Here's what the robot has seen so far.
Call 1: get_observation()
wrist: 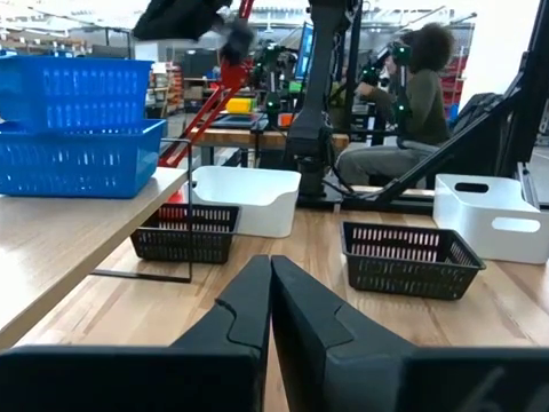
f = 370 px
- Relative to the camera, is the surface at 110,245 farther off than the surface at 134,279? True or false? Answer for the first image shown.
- False.
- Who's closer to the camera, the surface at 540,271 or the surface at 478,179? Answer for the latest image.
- The surface at 540,271.
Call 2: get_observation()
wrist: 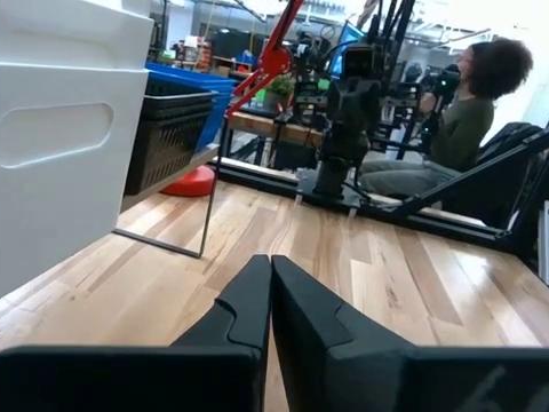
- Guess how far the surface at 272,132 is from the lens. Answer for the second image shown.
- About 179.6cm.
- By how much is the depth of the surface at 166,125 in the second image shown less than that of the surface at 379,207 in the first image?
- 53.6cm.
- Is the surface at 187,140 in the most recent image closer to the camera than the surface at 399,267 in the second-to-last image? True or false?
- True.
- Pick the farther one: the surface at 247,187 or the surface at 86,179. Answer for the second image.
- The surface at 247,187.
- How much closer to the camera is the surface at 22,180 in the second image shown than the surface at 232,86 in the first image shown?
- 55.5cm.
